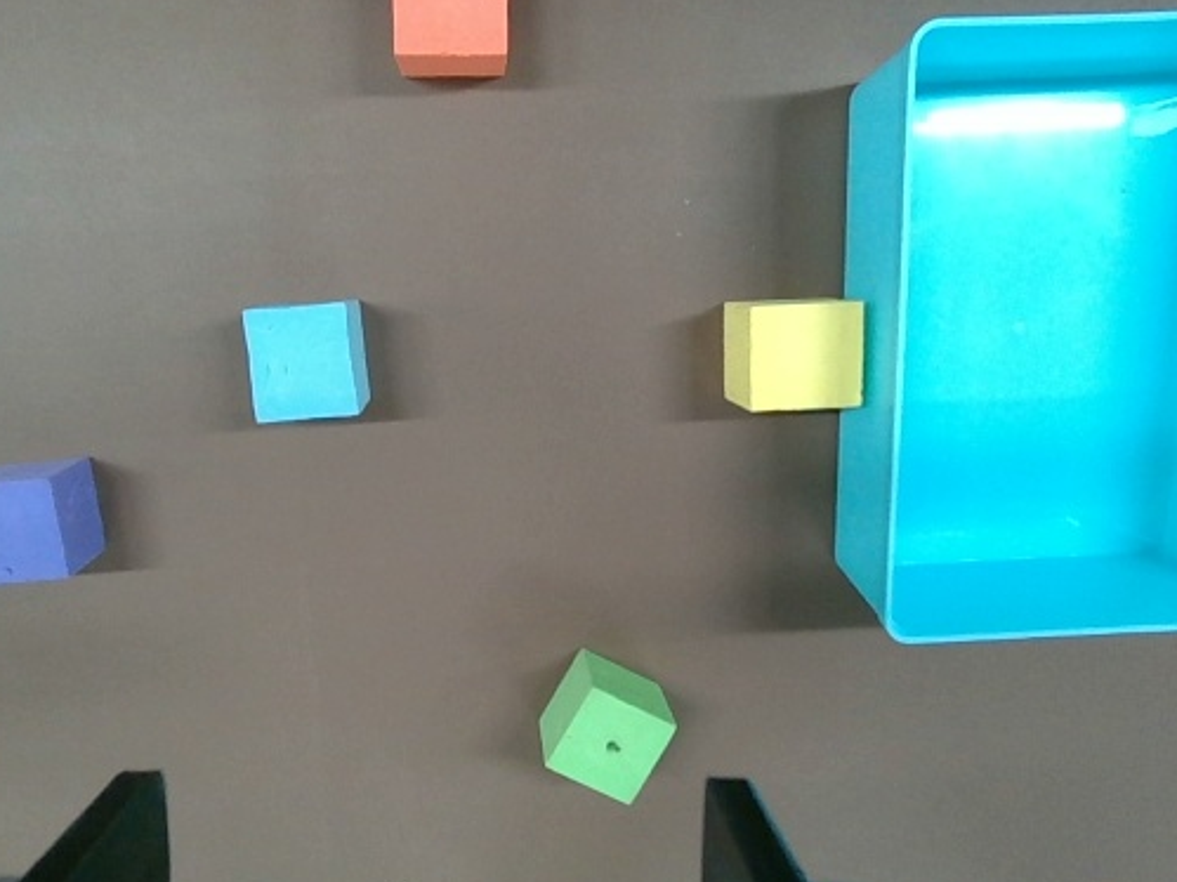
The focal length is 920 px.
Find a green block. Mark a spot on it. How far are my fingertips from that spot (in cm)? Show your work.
Where the fingertips would meet: pixel (443, 798), depth ≈ 16.4 cm
Green block: pixel (607, 727), depth ≈ 55.1 cm
Ahead = object depth − fingertip depth = 55.1 − 16.4 = 38.7 cm
Right of the fingertips ≈ 7.3 cm
Down from the fingertips ≈ 9.8 cm
Total distance = √(ahead² + right² + down²) = √(38.7² + 7.3² + 9.8²) = 40.6 cm
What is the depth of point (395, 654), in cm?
60.4
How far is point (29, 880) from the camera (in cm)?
11.6
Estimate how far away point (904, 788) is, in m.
0.634
